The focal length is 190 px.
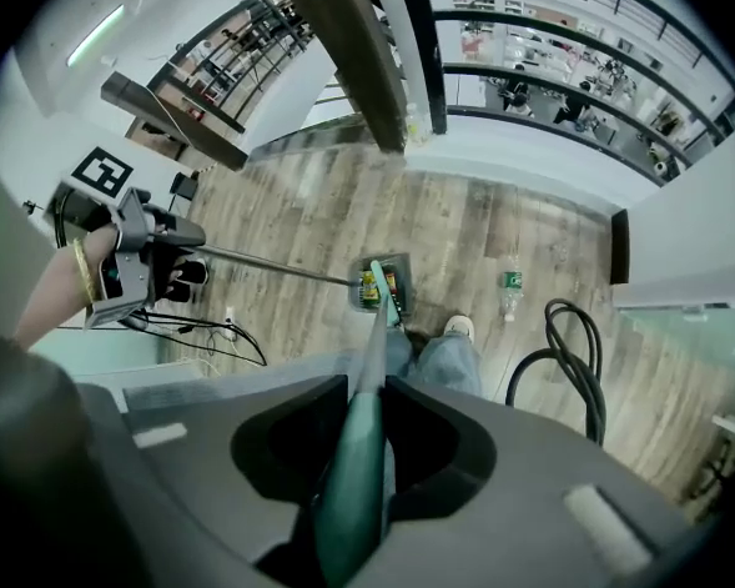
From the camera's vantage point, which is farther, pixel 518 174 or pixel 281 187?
pixel 281 187

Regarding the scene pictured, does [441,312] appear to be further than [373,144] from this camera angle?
No

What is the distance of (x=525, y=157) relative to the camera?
1.683ft

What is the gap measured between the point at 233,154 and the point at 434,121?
1.624m

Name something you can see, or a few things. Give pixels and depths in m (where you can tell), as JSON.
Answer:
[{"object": "green broom handle", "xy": [352, 478]}, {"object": "black hose", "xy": [579, 353]}, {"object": "bottle", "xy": [513, 280], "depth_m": 0.564}]

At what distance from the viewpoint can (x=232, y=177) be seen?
1365 mm

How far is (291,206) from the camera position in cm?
102.8

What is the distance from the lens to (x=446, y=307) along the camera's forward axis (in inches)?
27.85

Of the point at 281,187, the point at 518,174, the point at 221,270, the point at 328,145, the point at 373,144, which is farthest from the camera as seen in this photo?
the point at 221,270

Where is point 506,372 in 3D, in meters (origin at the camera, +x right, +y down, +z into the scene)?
(0.532, 0.307, 0.608)

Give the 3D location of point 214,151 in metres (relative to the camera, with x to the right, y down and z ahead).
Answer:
(-1.250, -1.141, 1.041)

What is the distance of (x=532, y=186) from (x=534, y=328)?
1.924ft

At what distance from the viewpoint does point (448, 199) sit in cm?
71.8

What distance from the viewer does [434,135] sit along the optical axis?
25.47 inches

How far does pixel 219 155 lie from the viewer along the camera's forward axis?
1.095 meters

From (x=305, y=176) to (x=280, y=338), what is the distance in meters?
0.977

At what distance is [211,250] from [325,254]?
0.691 meters

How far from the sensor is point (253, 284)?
3.608 feet
